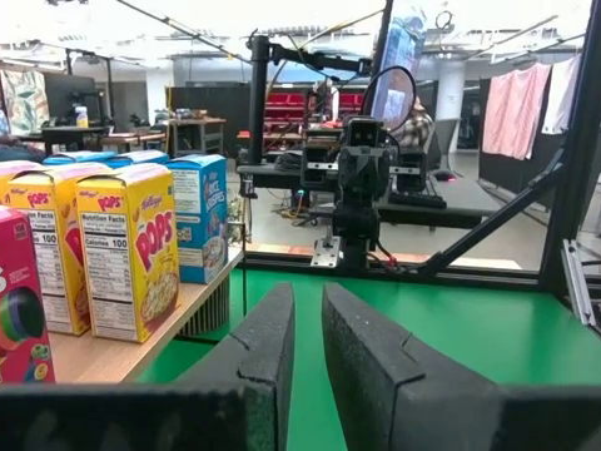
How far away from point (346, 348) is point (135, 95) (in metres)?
5.657

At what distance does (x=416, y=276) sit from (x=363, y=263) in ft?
0.332

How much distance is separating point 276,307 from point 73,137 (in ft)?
15.267

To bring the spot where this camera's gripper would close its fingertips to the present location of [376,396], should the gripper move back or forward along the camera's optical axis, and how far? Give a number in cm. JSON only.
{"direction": "back", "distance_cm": 4.1}

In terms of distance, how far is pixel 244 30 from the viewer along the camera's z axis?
4823mm

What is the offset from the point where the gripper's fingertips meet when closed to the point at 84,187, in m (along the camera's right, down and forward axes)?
(-0.149, -0.046, 0.156)

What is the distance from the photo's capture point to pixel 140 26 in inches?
186.02

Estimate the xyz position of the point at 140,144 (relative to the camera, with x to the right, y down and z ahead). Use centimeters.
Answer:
(-205.7, -103.9, 508.8)

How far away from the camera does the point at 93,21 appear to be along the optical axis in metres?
4.685

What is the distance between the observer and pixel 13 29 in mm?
4692

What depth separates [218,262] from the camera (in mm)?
414

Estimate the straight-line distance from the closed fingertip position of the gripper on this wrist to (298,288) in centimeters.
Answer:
64.5

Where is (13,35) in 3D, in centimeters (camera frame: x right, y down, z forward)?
(-352.7, -233.1, 471.1)

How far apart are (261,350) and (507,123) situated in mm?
5954

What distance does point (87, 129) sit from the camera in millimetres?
3989

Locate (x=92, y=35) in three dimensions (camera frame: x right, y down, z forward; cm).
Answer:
(-253.3, -230.5, 474.2)

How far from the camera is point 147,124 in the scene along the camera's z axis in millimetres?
5194

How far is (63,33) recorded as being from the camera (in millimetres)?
4717

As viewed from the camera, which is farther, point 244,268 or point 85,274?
point 244,268

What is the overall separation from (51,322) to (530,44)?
5.769 m

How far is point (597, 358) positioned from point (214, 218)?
547 mm

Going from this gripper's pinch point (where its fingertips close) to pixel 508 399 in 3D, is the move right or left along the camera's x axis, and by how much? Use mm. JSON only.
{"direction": "right", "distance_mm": 16}

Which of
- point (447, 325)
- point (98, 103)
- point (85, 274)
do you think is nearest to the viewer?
point (85, 274)

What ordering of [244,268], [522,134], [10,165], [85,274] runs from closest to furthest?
[85,274]
[10,165]
[244,268]
[522,134]

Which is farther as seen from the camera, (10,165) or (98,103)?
(98,103)

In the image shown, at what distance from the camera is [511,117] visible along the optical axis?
5.200 meters

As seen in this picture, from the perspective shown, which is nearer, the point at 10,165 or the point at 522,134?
the point at 10,165
